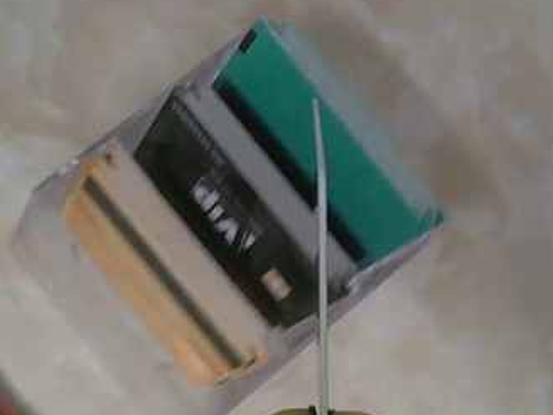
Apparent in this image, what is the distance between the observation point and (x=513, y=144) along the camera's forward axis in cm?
32.6

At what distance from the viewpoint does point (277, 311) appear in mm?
253

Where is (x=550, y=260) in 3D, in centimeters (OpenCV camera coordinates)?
(13.5, 2.6, 31.8)

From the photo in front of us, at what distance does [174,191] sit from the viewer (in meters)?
0.257

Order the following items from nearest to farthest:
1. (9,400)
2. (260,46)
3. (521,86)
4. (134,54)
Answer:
(260,46), (9,400), (134,54), (521,86)

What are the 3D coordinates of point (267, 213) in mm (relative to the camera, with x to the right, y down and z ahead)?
(-3, 2, 228)

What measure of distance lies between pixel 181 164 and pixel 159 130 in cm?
1.4

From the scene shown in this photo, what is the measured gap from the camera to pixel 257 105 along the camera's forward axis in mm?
246

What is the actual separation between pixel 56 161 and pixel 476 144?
0.639ft

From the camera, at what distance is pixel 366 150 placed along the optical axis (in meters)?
0.224

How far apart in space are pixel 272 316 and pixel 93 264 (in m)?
0.071

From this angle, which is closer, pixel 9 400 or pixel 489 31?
pixel 9 400

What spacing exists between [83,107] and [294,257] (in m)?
0.123

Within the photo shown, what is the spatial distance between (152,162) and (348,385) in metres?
0.127

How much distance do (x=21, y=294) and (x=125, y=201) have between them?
75 millimetres

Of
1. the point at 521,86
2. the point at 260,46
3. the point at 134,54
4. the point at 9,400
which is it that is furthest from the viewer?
the point at 521,86

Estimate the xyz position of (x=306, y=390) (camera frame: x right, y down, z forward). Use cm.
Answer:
(1.3, 7.8, 28.5)

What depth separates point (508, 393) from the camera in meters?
0.301

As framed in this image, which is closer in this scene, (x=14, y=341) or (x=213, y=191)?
(x=213, y=191)

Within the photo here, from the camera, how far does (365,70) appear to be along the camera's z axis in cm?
31.8

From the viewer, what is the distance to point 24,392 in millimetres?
264

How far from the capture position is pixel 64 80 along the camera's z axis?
0.291 metres
